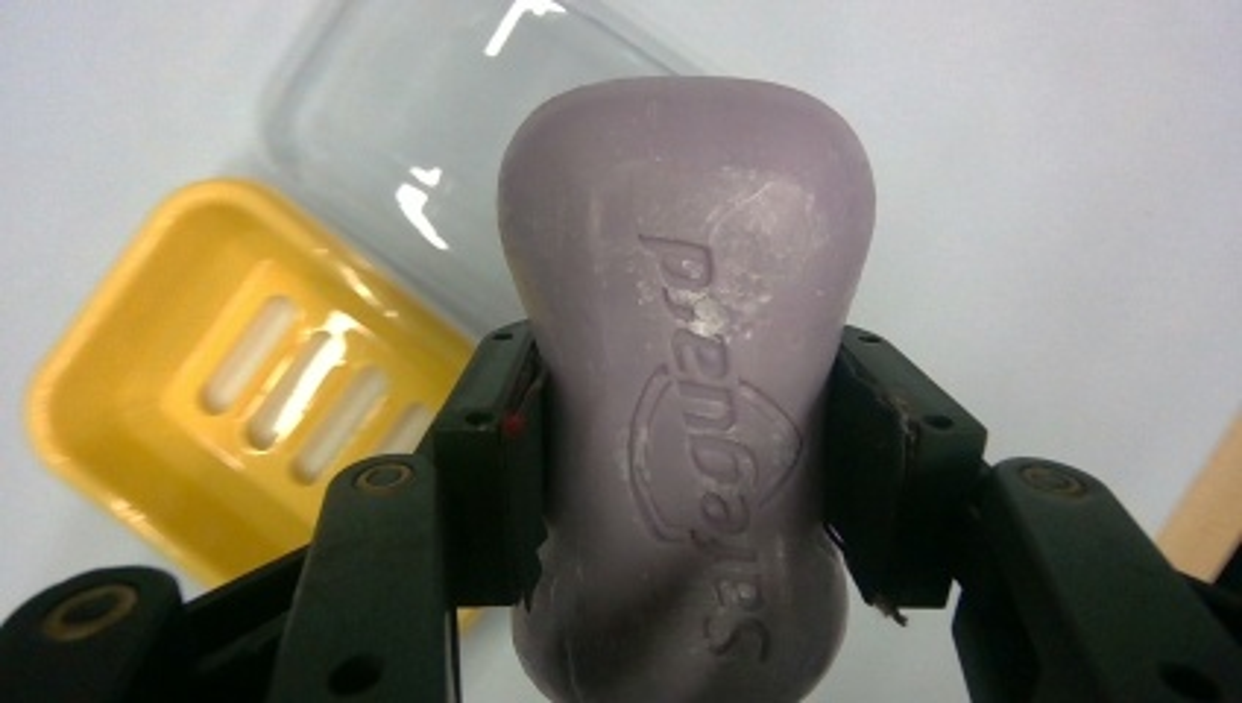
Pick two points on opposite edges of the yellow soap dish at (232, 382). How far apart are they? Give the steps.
True span ≈ 9.3 cm
Opposite edges: (136, 528), (346, 246)
Span in pixels = √((346 − 136)² + (528 − 246)²) = 352 px
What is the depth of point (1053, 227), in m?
0.195
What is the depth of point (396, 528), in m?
0.061
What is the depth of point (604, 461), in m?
0.077
